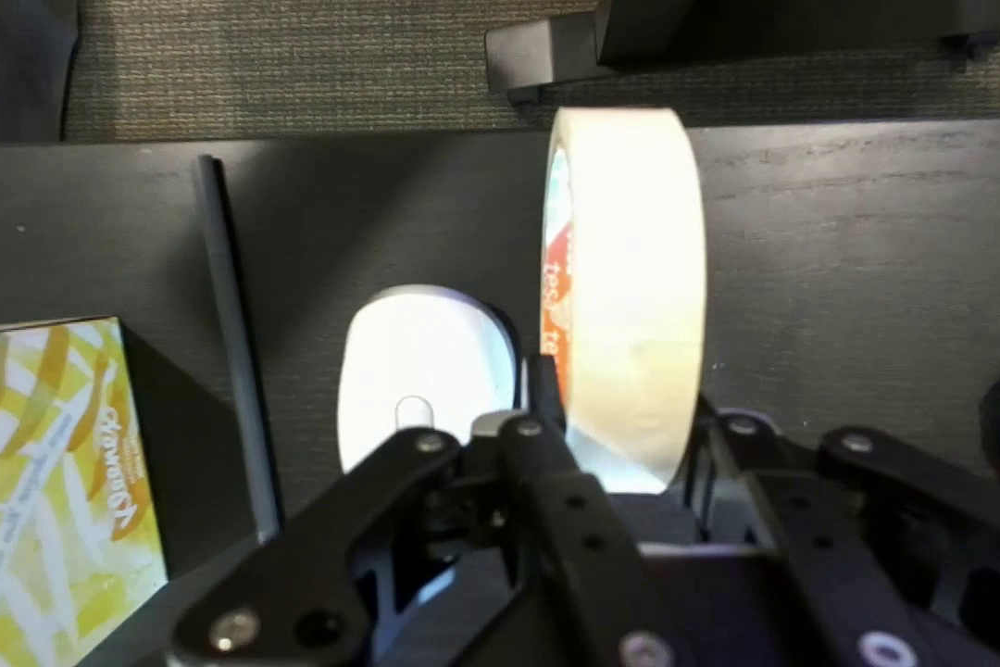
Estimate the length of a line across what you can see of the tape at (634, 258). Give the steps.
Actual size ≈ 8.7 cm
Edges: (618, 491), (628, 108)
Apparent size = √((628 − 618)² + (491 − 108)²) = 383 px
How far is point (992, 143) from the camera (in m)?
0.227
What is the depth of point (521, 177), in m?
0.245
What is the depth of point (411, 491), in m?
0.108
